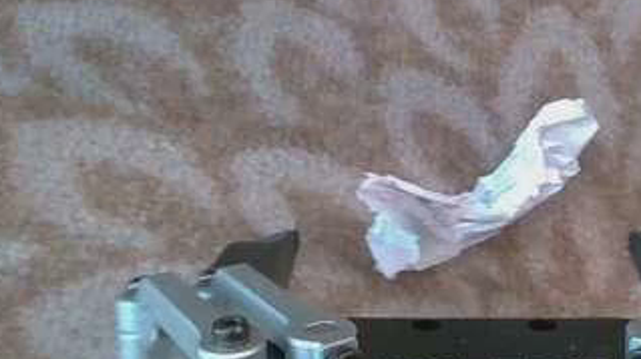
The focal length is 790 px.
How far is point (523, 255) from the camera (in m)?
0.24
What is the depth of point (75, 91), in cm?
24.0
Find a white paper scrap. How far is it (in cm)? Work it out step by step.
Position in the image: (420, 229)
Edge pixels: (369, 232), (584, 148)
Span in the image = √((584 − 369)² + (232 − 148)²) = 231 px
Real span ≈ 7.2 cm
Distance = focal length × real span / span in the image = 790 × 7.2 / 231 = 24.6 cm
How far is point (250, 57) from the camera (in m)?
0.26
